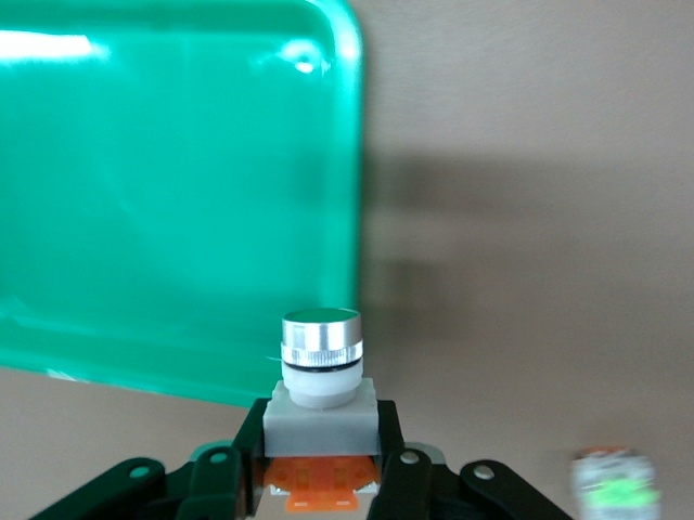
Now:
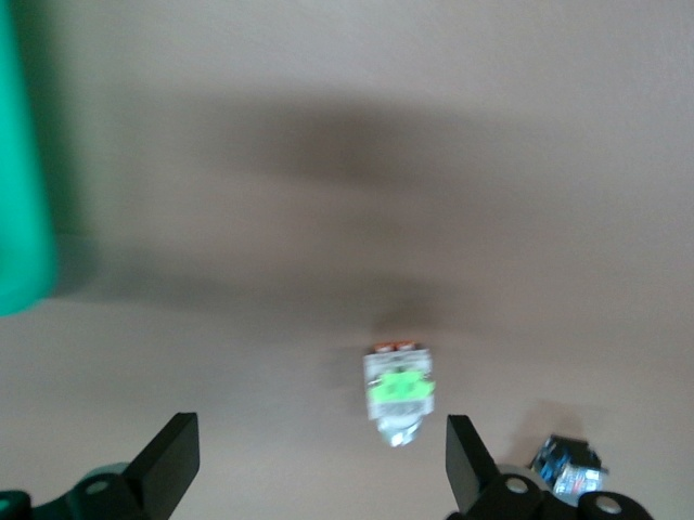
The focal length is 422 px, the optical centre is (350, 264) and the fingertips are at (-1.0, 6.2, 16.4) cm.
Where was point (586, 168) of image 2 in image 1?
out of view
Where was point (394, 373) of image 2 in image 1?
[615, 478]
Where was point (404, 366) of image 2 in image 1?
[626, 472]
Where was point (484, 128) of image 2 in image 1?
out of view
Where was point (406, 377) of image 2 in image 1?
[628, 483]
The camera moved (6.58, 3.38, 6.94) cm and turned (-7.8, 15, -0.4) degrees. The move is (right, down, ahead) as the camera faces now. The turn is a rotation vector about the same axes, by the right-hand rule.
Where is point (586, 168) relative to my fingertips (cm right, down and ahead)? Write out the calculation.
In image 1: out of view, so can't triangulate
Estimated depth ~ 21.5 cm
Right of the camera = (x - centre x) * depth / focal length = (586 - 350) * 21.5 / 422 = 12.0 cm
Down from the camera = (y - centre y) * depth / focal length = (168 - 264) * 21.5 / 422 = -4.9 cm
From the fingertips = (right, down, depth) - fingertips = (12.0, -4.9, 21.5) - (-1.0, 6.2, 16.4) = (13.0, -11.1, 5.1) cm
Between the fingers? no
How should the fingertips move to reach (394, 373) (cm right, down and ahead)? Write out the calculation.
In image 1: (615, 478)
Lens distortion: small
With the camera's turn undone = (615, 478) rotated by (7.8, -15, 0.4) degrees = (470, 392)
Disparity in x = 470 - 394 = 76 px
Pixels from centre = 470 - 350 = 120 px
Depth = (focal length * move right - pixels from centre * move ahead) / disparity = (422 * 6.58 - 120 * 6.94) / 76 = (2776.76 - 832.8) / 76 = 1943.96 / 76 = 25.6 cm
Right of the camera = (x - centre x) * depth / focal length = (394 - 350) * 25.6 / 422 = 2.7 cm
Down from the camera = (y - centre y) * depth / focal length = (373 - 264) * 25.6 / 422 = 6.6 cm
From the fingertips = (right, down, depth) - fingertips = (2.7, 6.6, 25.6) - (-1.0, 6.2, 16.4) = (3.7, 0.4, 9.2) cm
Between the fingers? no
